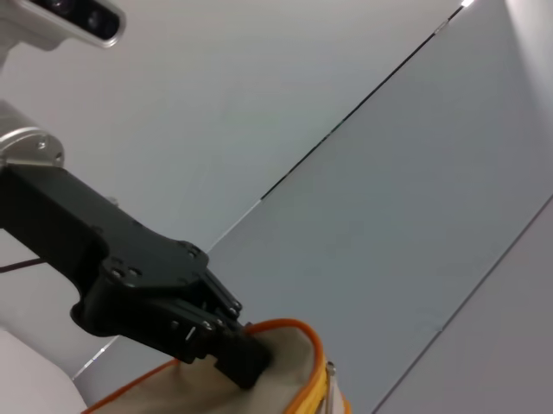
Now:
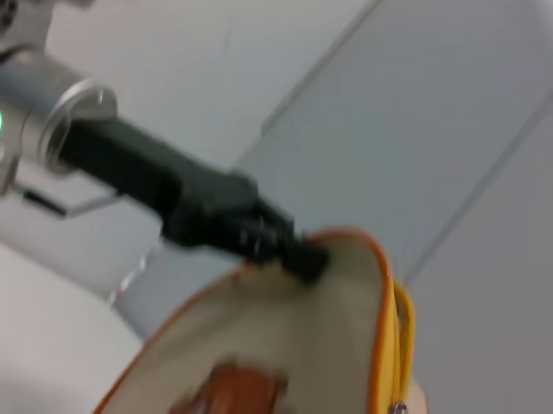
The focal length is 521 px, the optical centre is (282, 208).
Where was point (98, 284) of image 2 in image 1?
[62, 352]
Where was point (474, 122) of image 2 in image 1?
[470, 217]
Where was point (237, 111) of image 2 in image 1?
[229, 183]
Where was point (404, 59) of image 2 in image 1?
[402, 148]
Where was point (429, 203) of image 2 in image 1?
[418, 297]
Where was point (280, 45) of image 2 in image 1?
[279, 123]
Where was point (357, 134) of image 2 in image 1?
[349, 217]
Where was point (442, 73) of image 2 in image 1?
[439, 165]
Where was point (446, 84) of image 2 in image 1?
[442, 175]
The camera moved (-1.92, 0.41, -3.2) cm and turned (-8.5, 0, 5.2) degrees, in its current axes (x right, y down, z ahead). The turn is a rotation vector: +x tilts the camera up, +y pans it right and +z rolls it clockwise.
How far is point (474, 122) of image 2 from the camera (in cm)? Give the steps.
Same point in image 1: (470, 217)
Lens distortion: small
Corrected for the turn = (470, 217) rotated by (8.5, 0, -5.2) degrees = (469, 122)
Parallax in x = 469 - 474 = -5 px, too small to triangulate
Depth by eye ≈ 72.3 cm
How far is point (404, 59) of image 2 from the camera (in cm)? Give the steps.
Same point in image 1: (402, 148)
Lens distortion: small
Corrected for the turn = (402, 148) rotated by (8.5, 0, -5.2) degrees = (396, 57)
Parallax in x = 396 - 404 = -8 px, too small to triangulate
Depth by eye ≈ 81.9 cm
